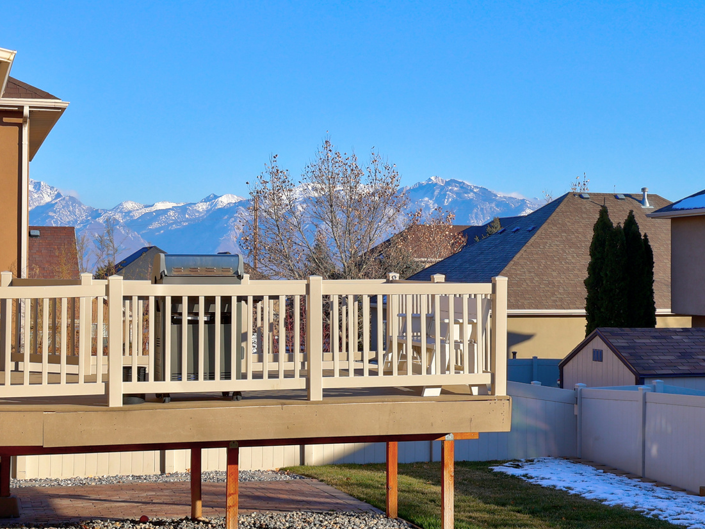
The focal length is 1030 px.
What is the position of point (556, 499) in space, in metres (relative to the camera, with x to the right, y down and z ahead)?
(2.70, 3.13, 13.48)

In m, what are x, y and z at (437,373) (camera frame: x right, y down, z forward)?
(0.79, 1.00, 9.44)

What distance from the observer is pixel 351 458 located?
17.3m

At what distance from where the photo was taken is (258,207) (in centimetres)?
4092

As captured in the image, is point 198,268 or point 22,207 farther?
point 22,207

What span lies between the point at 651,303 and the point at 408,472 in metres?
11.8

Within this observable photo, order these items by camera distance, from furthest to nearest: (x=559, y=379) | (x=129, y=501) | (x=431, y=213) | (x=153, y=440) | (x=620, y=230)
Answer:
(x=431, y=213) → (x=620, y=230) → (x=559, y=379) → (x=129, y=501) → (x=153, y=440)

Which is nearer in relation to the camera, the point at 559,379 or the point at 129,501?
the point at 129,501

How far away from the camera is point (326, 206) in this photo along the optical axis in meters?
41.5

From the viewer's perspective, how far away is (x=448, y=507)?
33.9 ft

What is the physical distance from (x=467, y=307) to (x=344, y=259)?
30.4 meters

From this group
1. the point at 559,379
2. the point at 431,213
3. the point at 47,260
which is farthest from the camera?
the point at 431,213

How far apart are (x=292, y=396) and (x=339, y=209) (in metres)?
31.2

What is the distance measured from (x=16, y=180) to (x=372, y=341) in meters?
16.3

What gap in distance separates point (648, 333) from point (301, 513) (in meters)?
9.63

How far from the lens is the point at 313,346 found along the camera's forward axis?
9.13 meters

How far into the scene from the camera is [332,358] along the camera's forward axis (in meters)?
9.50

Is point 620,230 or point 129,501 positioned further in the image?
point 620,230

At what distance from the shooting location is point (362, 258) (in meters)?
40.1

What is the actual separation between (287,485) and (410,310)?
5590mm

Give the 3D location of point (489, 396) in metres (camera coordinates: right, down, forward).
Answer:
(1.29, 1.24, 9.59)

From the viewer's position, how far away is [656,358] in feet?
58.8

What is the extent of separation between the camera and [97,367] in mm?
8862
